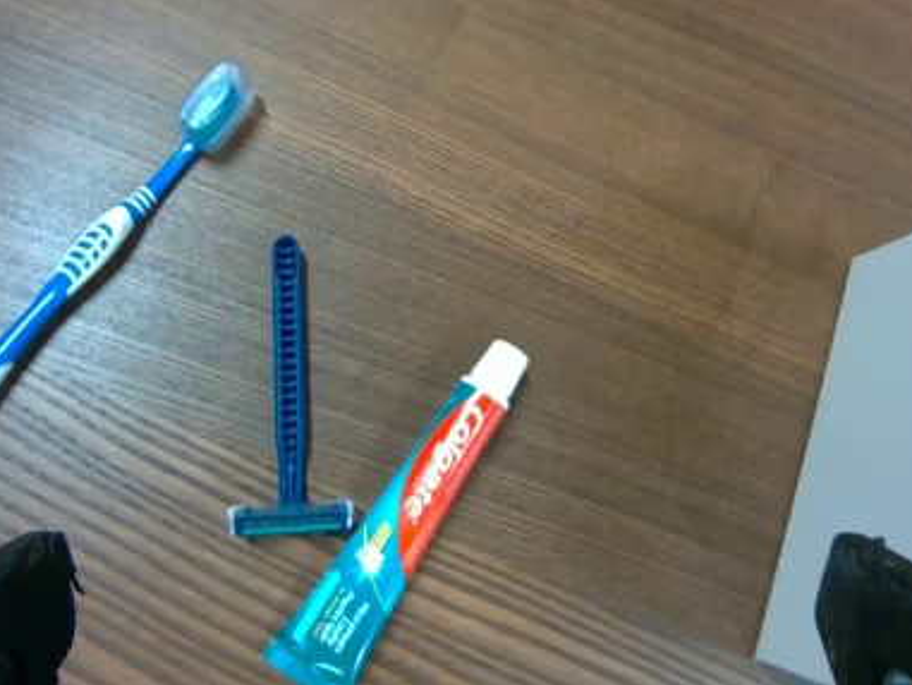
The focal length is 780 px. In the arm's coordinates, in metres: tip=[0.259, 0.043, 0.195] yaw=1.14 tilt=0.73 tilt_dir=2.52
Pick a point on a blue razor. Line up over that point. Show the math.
Blue razor: pixel (298, 518)
Where the gripper would land: (356, 527)
Offset right in the image ≈ -0.021 m
Offset up in the image ≈ 0.002 m
Image right, in the arm's axes = (cos(yaw), sin(yaw)) = (cos(1.14), sin(1.14)) = (0.418, 0.909)
Image up, in the arm's axes = (-sin(yaw), cos(yaw)) = (-0.909, 0.418)
Move = offset right × image right + offset up × image up = -0.021 × (0.418, 0.909) + 0.002 × (-0.909, 0.418) = (-0.011, -0.018) m
Target = tip + move = (0.259, 0.043) + (-0.011, -0.018) = (0.248, 0.025) m
Distance to move = √((-0.011)² + (-0.018)²) = 0.021 m
Lined up before the move (within 0.02 m)? 0.021 ≥ 0.02, so no
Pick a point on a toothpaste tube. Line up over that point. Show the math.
Toothpaste tube: pixel (319, 650)
Where the gripper would land: (356, 527)
Offset right in the image ≈ -0.011 m
Offset up in the image ≈ -0.043 m
Image right, in the arm's axes = (cos(yaw), sin(yaw)) = (cos(1.14), sin(1.14)) = (0.418, 0.909)
Image up, in the arm's axes = (-sin(yaw), cos(yaw)) = (-0.909, 0.418)
Move = offset right × image right + offset up × image up = -0.011 × (0.418, 0.909) + (-0.043) × (-0.909, 0.418) = (0.034, -0.028) m
Target = tip + move = (0.259, 0.043) + (0.034, -0.028) = (0.293, 0.015) m
Distance to move = √(0.034² + (-0.028)²) = 0.044 m
Lined up before the move (within 0.02 m)? 0.044 ≥ 0.02, so no
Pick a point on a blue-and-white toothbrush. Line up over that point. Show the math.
Blue-and-white toothbrush: pixel (219, 104)
Where the gripper would land: (356, 527)
Offset right in the image ≈ -0.060 m
Offset up in the image ≈ 0.159 m
Image right, in the arm's axes = (cos(yaw), sin(yaw)) = (cos(1.14), sin(1.14)) = (0.418, 0.909)
Image up, in the arm's axes = (-sin(yaw), cos(yaw)) = (-0.909, 0.418)
Move = offset right × image right + offset up × image up = -0.060 × (0.418, 0.909) + 0.159 × (-0.909, 0.418) = (-0.170, 0.012) m
Target = tip + move = (0.259, 0.043) + (-0.170, 0.012) = (0.089, 0.055) m
Distance to move = √((-0.170)² + 0.012²) = 0.170 m
Lined up before the move (within 0.02 m)? 0.170 ≥ 0.02, so no
